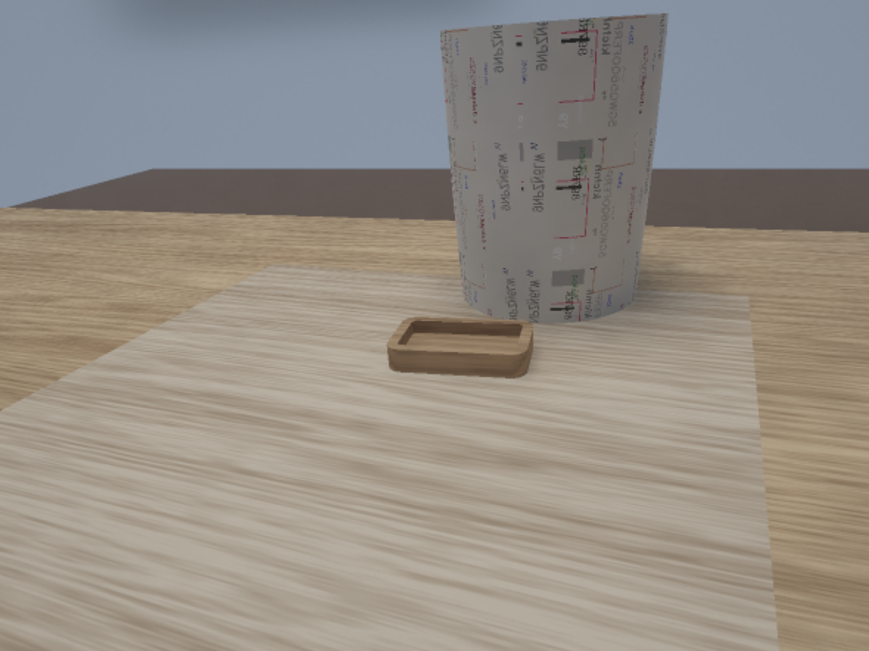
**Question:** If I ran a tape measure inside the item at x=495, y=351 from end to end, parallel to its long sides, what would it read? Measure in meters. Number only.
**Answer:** 0.067

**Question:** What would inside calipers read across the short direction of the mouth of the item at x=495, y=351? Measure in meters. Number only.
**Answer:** 0.035

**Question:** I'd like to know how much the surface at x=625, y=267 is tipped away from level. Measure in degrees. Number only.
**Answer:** 87

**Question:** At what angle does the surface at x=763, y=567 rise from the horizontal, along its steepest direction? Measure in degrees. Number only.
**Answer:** 1

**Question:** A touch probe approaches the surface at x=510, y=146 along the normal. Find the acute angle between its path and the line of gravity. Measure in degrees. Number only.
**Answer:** 88

